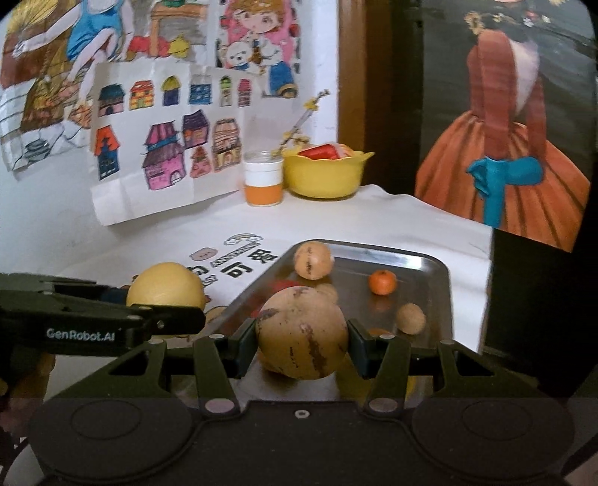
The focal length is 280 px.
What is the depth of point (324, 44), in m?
0.589
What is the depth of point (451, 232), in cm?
46.3
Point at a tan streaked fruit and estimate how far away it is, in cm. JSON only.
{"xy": [302, 333], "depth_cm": 11.5}
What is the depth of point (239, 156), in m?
0.535
